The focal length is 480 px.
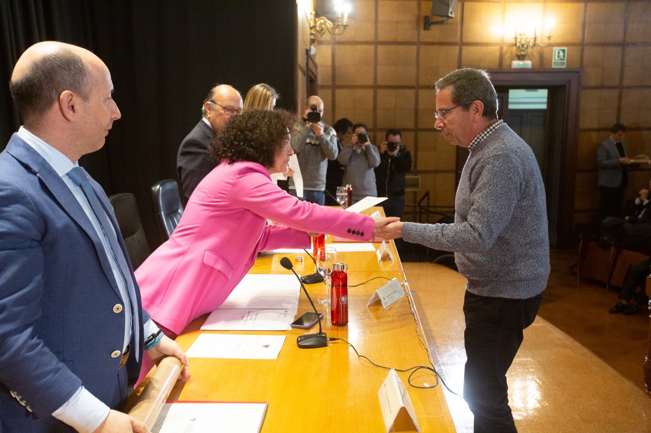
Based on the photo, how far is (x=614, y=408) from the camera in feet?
8.40

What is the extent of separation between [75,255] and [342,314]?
85cm

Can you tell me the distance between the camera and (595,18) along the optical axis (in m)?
6.50

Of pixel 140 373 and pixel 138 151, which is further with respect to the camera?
pixel 138 151

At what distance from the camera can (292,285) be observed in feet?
6.22

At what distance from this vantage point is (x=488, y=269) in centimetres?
161

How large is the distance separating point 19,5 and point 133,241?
1.38 m

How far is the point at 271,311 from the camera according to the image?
160cm

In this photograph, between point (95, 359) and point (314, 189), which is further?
point (314, 189)

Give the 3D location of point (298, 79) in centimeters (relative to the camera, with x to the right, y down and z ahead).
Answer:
(-24, -126, 444)

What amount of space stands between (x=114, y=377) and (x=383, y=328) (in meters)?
0.82

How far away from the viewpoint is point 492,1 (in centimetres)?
646

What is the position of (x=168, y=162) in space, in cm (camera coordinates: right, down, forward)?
(-126, -43, 387)

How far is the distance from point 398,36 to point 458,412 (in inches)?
212

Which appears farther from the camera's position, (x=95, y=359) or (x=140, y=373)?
(x=140, y=373)

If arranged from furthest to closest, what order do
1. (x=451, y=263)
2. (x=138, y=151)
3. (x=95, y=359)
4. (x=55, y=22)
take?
(x=451, y=263) > (x=138, y=151) > (x=55, y=22) > (x=95, y=359)

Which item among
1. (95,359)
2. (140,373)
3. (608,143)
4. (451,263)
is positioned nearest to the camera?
(95,359)

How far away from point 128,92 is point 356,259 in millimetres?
2479

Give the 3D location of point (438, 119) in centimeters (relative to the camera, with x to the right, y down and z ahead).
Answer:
(40, -34, 171)

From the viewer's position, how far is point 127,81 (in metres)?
3.72

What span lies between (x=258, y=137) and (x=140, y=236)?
2.92ft

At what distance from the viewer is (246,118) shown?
177 centimetres

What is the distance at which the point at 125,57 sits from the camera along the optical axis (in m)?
3.70
